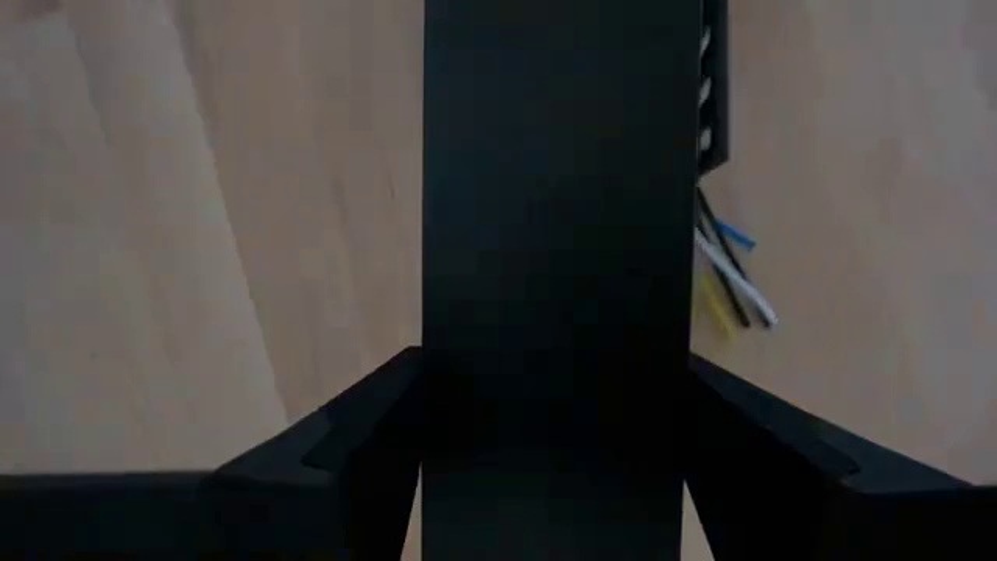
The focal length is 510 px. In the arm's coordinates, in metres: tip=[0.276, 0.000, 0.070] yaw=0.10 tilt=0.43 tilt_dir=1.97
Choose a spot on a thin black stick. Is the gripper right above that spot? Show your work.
Thin black stick: pixel (736, 264)
Where the gripper would land: (552, 369)
Offset right in the image ~ 0.061 m
Offset up in the image ~ 0.029 m
Image right, in the arm's axes = (cos(yaw), sin(yaw)) = (cos(0.10), sin(0.10)) = (0.995, 0.100)
Image up, in the arm's axes = (-sin(yaw), cos(yaw)) = (-0.100, 0.995)
Move = offset right * image right + offset up * image up = 0.061 * (0.995, 0.100) + 0.029 * (-0.100, 0.995) = (0.058, 0.035) m
Goal = tip + move = (0.276, 0.000) + (0.058, 0.035) = (0.334, 0.035) m
Distance to move = sqrt(0.058**2 + 0.035**2) = 0.068 m
Lined up (within 0.02 m)? 0.068 >= 0.02, so no
